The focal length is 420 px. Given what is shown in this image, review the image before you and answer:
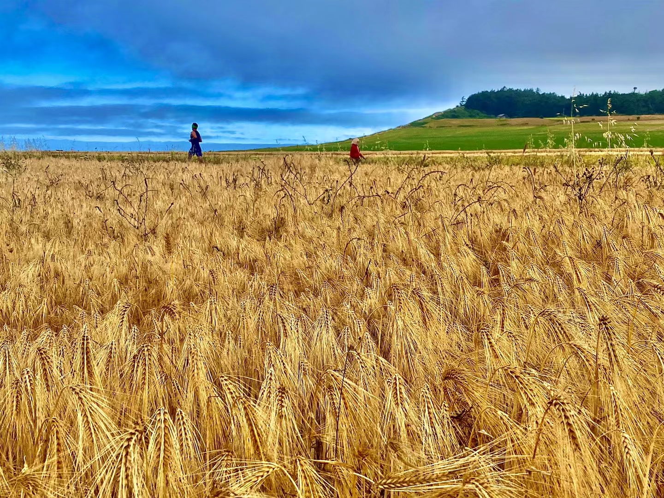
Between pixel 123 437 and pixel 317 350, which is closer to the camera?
pixel 123 437

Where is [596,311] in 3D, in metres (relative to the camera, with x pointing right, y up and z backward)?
(1.61, -0.38, -2.56)

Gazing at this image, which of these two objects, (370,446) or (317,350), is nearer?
(370,446)

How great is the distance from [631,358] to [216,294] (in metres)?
2.57

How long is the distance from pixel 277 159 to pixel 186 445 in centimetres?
1493

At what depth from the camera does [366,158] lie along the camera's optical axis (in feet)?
57.0

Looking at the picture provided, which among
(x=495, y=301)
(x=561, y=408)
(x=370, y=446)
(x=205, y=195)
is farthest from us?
(x=205, y=195)

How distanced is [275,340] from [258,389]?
1.29 ft

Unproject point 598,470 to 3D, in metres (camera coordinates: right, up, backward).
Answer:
(0.95, -0.79, -1.50)

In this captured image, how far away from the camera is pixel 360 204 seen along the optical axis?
6.34 m

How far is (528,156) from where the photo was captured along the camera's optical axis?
14258mm

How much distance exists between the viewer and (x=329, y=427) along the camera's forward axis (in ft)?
5.36

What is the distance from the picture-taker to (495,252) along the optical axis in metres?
4.02

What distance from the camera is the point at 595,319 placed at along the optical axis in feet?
7.95

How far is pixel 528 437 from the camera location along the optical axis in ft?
4.91

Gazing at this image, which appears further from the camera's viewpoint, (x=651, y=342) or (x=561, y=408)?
(x=651, y=342)

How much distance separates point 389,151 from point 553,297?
17628 mm

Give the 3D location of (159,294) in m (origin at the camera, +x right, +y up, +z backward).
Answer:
(-1.38, -0.37, -3.38)

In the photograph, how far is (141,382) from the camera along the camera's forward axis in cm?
195

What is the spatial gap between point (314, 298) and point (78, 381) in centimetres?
160

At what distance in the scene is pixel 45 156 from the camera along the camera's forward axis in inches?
877

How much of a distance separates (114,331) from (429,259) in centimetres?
254

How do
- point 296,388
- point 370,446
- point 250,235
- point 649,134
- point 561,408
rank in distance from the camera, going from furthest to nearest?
point 649,134 > point 250,235 > point 296,388 > point 370,446 > point 561,408
